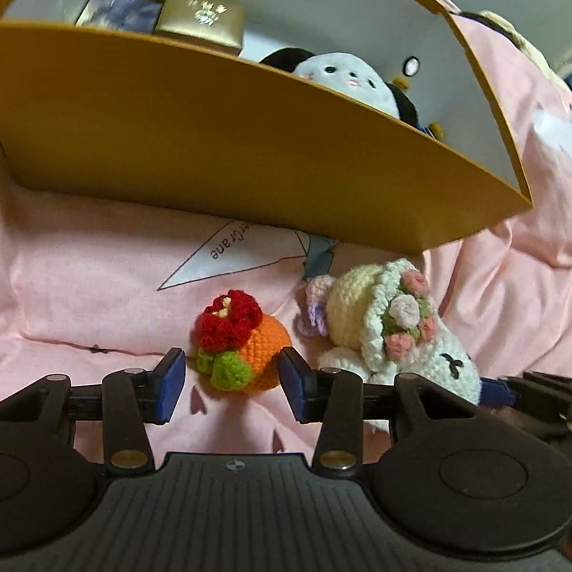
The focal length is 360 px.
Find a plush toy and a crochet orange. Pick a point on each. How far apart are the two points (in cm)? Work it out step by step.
Plush toy: pixel (239, 341), depth: about 15.3 cm
Crochet orange: pixel (260, 352), depth: about 15.5 cm
Gap across the image: about 1.1 cm
Depth gap = 15.5 - 15.3 = 0.2 cm
Straight-line distance = sqrt(gap across the image^2 + depth gap^2) = sqrt(1.1^2 + 0.2^2) = 1.1 cm
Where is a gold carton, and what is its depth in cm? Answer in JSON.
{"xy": [207, 22], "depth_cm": 19.5}
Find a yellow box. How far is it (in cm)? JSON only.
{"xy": [144, 118], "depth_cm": 12.2}
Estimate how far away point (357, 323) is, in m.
0.171
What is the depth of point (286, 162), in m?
0.150
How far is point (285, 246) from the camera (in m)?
0.215
